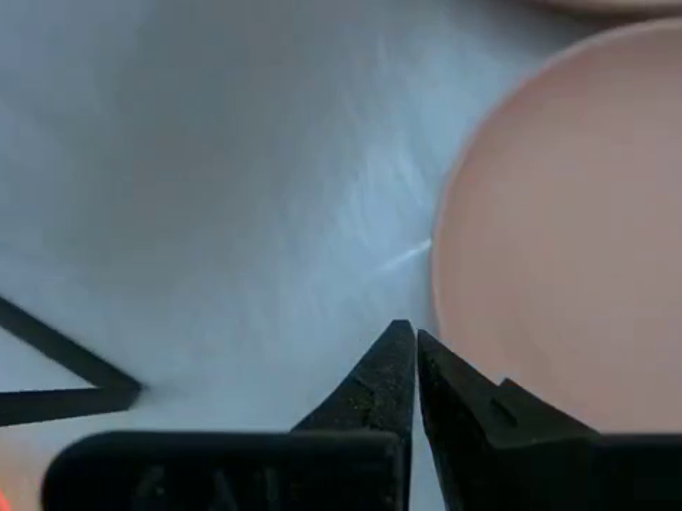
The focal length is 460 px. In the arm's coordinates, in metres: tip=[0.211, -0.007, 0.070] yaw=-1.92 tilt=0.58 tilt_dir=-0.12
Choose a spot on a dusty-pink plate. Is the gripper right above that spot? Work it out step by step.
Dusty-pink plate: pixel (624, 261)
Where the gripper would land: (416, 342)
Error right in the image ≈ 0.082 m
Error up in the image ≈ 0.032 m
Image right, in the arm's axes = (cos(yaw), sin(yaw)) = (cos(-1.92), sin(-1.92)) = (-0.342, -0.940)
Image up, in the arm's axes = (-sin(yaw), cos(yaw)) = (0.940, -0.342)
Move = error right × image right + error up × image up = 0.082 × (-0.342, -0.940) + 0.032 × (0.940, -0.342) = (0.002, -0.088) m
New position = tip + move = (0.211, -0.007) + (0.002, -0.088) = (0.213, -0.095) m
Distance to move = √(0.002² + (-0.088)²) = 0.088 m
Lined up (within 0.02 m)? 0.088 ≥ 0.02, so no
